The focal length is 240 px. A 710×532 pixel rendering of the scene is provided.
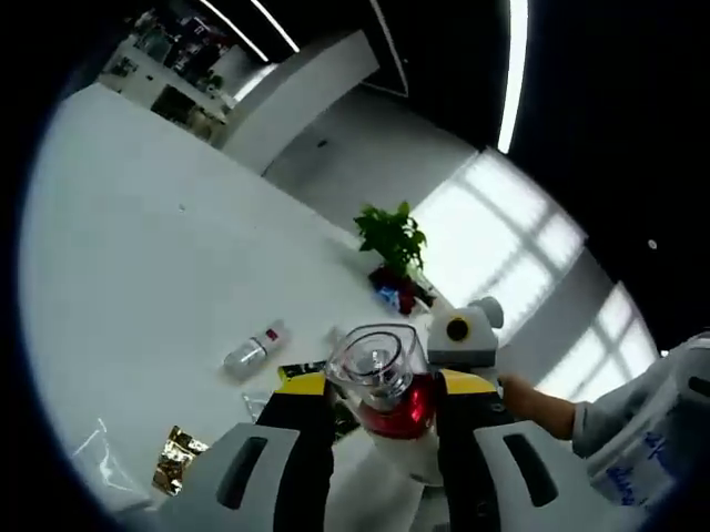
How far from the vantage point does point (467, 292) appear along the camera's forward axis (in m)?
2.211

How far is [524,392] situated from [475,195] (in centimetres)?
238.9

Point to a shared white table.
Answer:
(133, 254)

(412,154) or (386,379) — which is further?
(412,154)

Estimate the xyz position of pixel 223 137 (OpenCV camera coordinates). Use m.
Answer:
(-1.639, -1.442, 1.794)

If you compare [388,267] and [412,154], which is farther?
[412,154]

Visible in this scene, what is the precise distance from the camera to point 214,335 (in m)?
0.215

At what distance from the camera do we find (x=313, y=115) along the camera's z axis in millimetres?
2232

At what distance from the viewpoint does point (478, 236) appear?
87.47 inches

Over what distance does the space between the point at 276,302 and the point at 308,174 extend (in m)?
2.773

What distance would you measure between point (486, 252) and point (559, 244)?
0.919m

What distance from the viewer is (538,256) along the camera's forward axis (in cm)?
204.3

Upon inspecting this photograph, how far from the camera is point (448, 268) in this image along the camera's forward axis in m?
2.273

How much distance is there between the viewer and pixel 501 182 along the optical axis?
2.207m

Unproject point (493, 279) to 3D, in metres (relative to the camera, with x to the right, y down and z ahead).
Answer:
(1.160, 0.068, 2.153)

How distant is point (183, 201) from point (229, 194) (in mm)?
221

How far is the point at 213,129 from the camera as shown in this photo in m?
1.855

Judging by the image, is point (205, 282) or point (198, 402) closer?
point (198, 402)
